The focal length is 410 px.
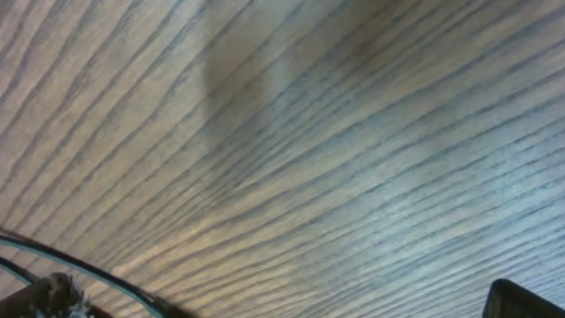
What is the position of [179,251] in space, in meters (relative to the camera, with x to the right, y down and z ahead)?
(-0.051, 0.045, 0.203)

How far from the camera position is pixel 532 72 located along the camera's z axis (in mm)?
132

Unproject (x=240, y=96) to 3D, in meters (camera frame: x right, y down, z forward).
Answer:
(-0.016, -0.024, 0.155)

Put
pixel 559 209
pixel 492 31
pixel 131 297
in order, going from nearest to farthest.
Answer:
pixel 492 31, pixel 559 209, pixel 131 297

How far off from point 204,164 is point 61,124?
6.5 cm

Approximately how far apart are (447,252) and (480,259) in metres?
0.014

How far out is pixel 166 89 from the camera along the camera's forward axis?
15.9 centimetres

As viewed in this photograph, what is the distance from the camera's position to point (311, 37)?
13.9cm

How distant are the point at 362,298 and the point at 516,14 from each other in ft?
0.451

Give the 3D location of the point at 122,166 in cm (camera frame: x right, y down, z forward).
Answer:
(-7.1, 0.3, 18.3)

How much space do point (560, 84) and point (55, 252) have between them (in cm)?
24.2

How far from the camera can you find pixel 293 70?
5.76 inches

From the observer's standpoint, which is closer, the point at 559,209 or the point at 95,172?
the point at 559,209

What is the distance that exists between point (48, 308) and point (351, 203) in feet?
0.381

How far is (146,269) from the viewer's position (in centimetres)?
21.4

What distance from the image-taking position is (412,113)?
147mm

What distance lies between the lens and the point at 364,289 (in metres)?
0.194

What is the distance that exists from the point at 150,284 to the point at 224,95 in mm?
121

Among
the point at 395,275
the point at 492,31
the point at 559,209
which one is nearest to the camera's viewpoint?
the point at 492,31

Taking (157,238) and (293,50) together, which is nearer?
(293,50)

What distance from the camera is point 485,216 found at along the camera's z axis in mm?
163

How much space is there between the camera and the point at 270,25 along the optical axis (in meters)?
0.140
